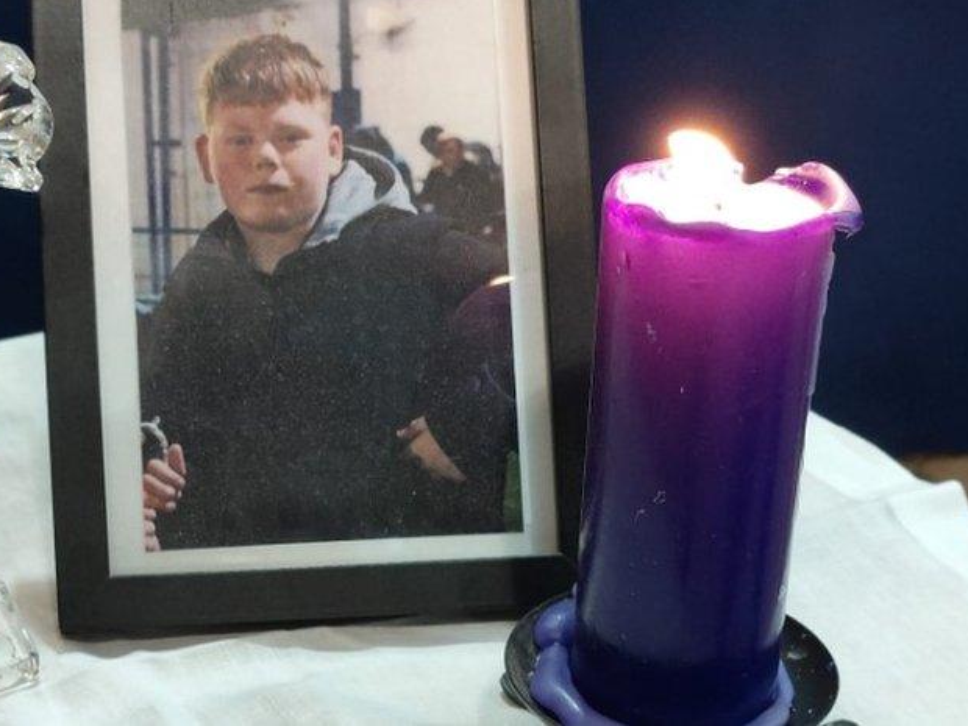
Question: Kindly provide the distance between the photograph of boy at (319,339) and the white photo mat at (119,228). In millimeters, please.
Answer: Looks like 63 mm.

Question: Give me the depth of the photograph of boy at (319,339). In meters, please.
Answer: Its depth is about 0.65 m.

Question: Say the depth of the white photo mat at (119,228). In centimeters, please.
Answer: Maybe 65 cm.

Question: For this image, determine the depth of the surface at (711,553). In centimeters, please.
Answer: Around 57 cm.

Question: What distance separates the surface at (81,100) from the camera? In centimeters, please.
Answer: Its depth is about 64 cm.

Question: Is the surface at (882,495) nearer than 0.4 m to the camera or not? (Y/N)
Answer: N

